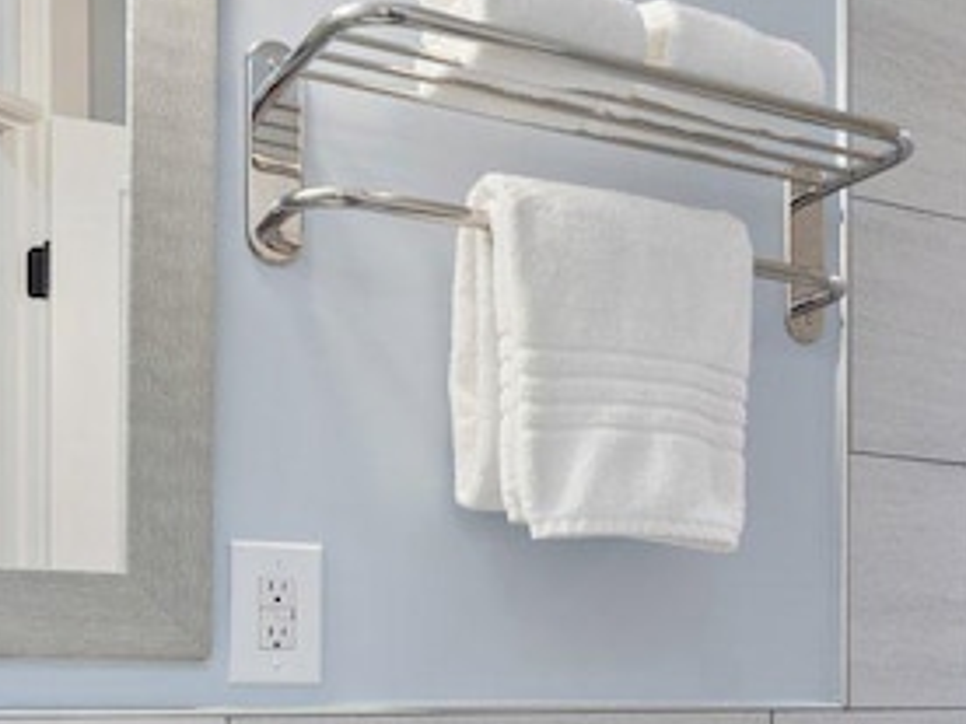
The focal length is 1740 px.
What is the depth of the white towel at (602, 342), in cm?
168.3
